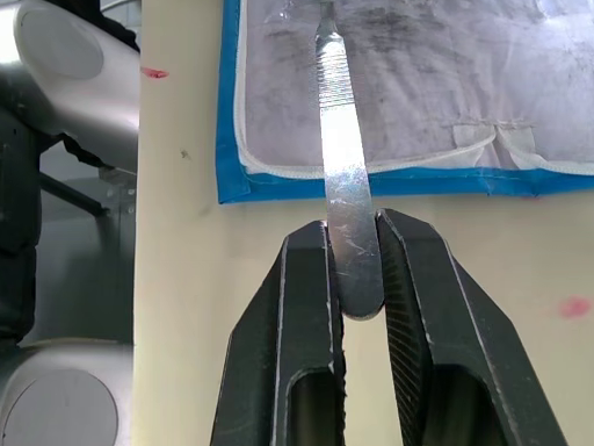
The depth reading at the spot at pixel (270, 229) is 0.144 meters.
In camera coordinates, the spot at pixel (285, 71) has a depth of 0.155 meters.
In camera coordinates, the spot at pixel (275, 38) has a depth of 0.160 meters.
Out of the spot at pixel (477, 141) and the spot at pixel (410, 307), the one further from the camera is the spot at pixel (477, 141).
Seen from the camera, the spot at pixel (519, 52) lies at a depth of 0.151 meters.
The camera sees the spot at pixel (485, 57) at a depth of 0.152 meters.
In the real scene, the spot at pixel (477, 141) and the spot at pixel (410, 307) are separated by 0.094 meters, point to point.
